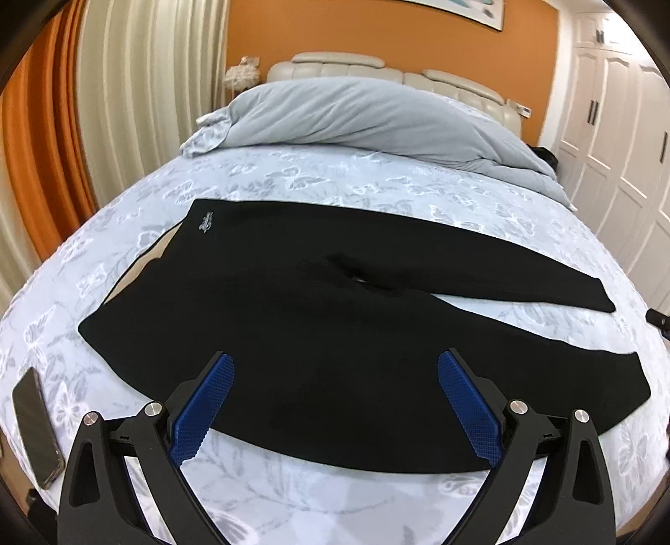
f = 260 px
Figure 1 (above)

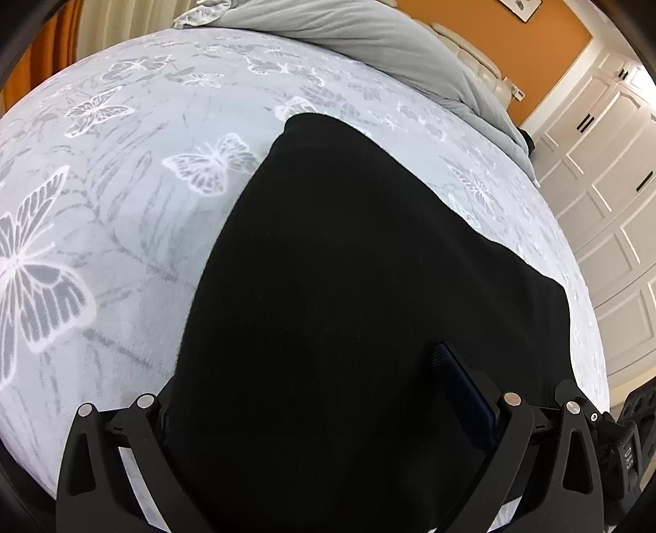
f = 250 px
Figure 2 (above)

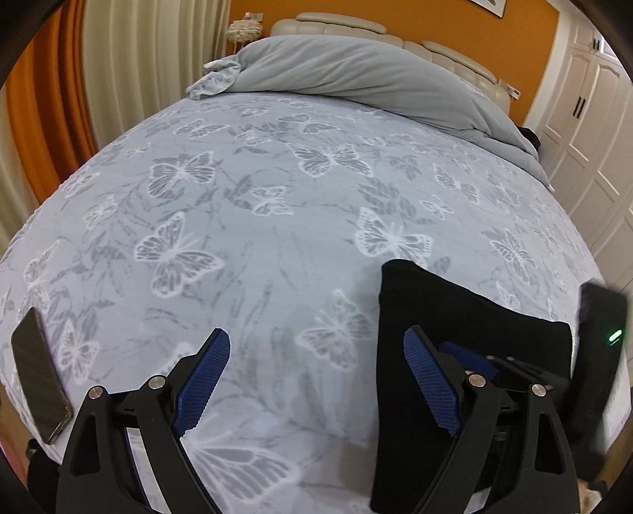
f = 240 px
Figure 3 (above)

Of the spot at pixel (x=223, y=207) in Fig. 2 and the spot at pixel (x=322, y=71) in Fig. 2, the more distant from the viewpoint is the spot at pixel (x=322, y=71) in Fig. 2.
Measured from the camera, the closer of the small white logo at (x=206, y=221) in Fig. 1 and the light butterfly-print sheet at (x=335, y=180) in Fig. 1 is the small white logo.
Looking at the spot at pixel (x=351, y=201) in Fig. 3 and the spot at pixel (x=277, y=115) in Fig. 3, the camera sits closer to the spot at pixel (x=351, y=201) in Fig. 3.
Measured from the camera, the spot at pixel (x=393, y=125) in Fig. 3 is 25.3 inches away.
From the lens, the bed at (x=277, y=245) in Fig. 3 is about 10.4 inches away.
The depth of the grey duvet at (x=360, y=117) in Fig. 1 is 27.7 inches.
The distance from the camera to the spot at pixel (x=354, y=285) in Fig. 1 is 11.4 inches.
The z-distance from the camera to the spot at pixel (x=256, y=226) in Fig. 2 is 4.3 inches.
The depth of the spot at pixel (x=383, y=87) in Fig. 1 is 26.6 inches.
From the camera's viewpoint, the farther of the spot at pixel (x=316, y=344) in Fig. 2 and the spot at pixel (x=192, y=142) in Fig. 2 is the spot at pixel (x=192, y=142) in Fig. 2.
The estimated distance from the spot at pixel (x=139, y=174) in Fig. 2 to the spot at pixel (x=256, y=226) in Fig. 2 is 4.2 inches.
